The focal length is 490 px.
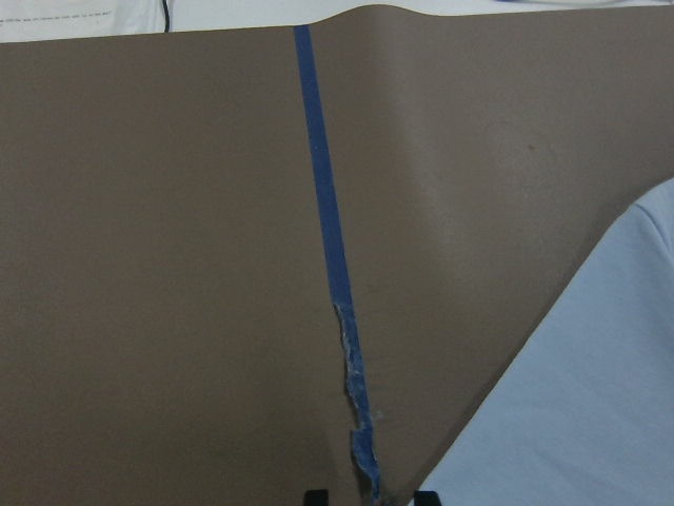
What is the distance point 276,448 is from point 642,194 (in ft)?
0.765

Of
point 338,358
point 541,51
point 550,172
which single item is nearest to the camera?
point 338,358

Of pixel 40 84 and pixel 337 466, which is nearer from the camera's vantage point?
pixel 337 466

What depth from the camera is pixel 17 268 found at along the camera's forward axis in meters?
0.235

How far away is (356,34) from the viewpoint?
317mm

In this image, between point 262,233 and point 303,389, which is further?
point 262,233

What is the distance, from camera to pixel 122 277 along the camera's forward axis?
23.5 centimetres

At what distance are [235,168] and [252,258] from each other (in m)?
0.057

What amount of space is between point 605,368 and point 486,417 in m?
0.062

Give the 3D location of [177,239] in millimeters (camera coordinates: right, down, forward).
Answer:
(-80, -8, 246)

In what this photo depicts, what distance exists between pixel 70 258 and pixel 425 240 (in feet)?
0.578

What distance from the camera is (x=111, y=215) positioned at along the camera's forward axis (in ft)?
0.823

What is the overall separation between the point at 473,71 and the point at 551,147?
0.231 feet

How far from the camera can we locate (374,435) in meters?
0.206

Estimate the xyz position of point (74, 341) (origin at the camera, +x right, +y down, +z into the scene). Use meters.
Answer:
(-0.118, 0.038, 0.220)

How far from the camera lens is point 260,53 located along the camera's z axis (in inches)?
12.17

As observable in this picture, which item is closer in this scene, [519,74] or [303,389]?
[303,389]

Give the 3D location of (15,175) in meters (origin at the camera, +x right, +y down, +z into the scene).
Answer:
(-0.172, -0.043, 0.260)

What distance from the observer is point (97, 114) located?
0.924 feet

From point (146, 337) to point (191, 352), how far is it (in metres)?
0.022

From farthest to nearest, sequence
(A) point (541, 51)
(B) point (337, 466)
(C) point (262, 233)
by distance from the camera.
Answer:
(A) point (541, 51) → (C) point (262, 233) → (B) point (337, 466)

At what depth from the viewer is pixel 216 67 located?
302 millimetres

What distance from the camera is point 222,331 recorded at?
224mm
